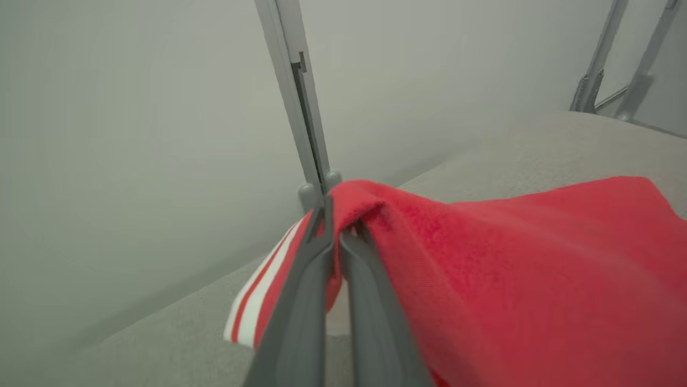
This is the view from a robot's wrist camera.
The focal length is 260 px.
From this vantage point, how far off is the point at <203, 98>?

About 16.1 in.

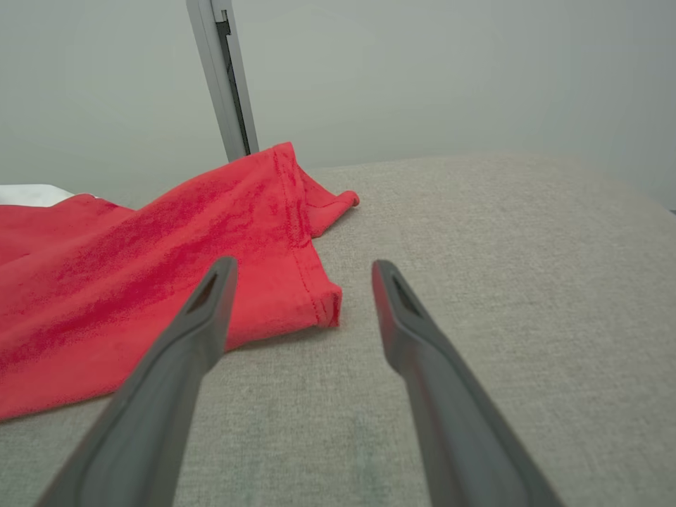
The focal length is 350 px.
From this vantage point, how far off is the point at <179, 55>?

About 20.9 in.

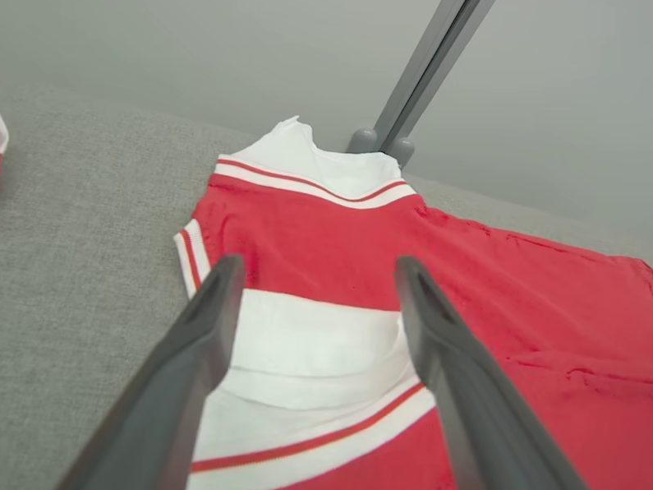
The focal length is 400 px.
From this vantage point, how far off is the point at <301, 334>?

About 8.0 in.

